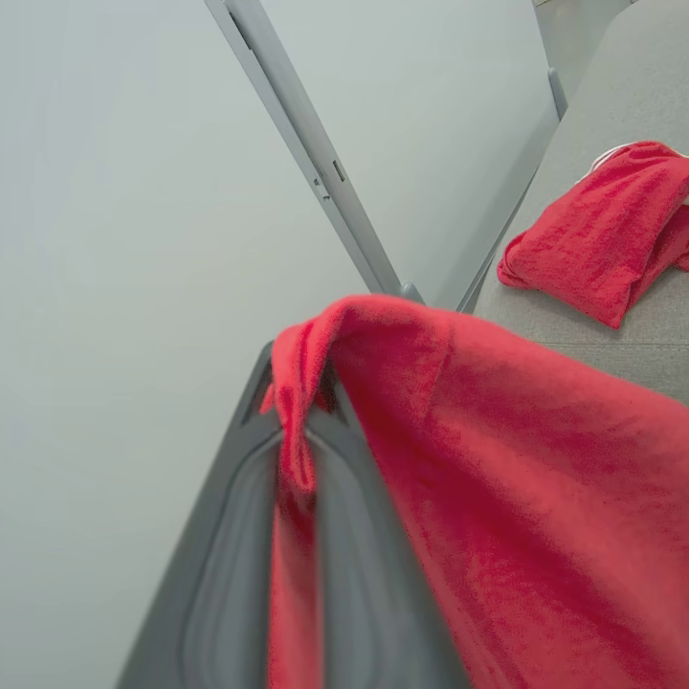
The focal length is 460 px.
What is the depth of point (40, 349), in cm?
44.4
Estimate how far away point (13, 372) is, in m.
0.428
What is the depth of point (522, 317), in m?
0.495
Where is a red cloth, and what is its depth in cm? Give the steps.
Position in the image: (626, 226)
Edges: (583, 178), (666, 268)
Apparent size = √((666 − 583)² + (268 − 178)²) = 122 px
Real size ≈ 10.7 cm
Distance = focal length × real size / apparent size = 460 × 10.7 / 122 = 40.3 cm
